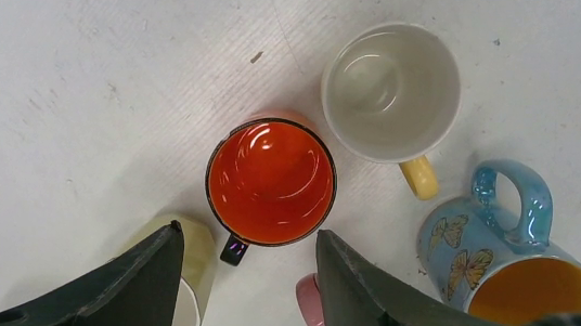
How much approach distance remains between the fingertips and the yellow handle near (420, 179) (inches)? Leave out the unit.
3.6

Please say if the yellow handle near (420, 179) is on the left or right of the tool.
right

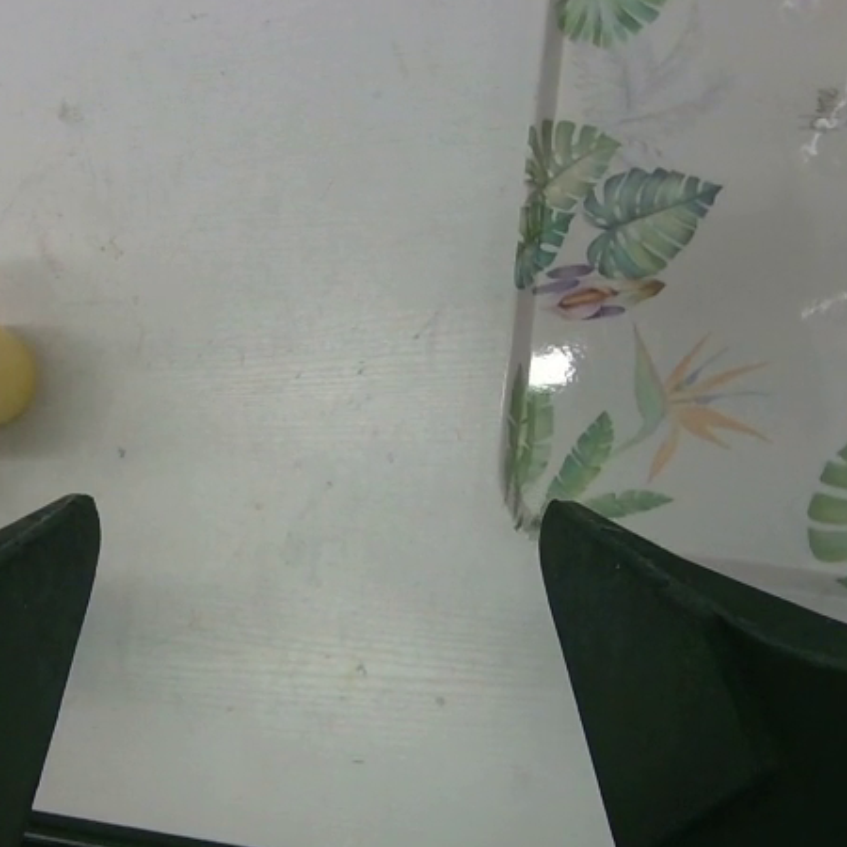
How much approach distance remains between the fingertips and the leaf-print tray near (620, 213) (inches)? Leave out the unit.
9.5

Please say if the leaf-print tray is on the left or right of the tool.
right

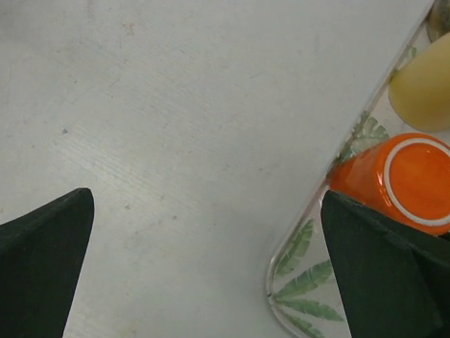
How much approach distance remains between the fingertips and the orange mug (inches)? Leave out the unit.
3.3

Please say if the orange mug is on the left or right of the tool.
right

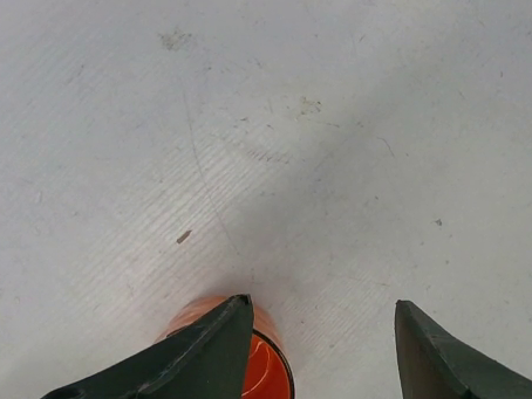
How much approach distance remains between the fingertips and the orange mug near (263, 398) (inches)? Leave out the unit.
1.2

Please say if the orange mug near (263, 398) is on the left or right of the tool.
left

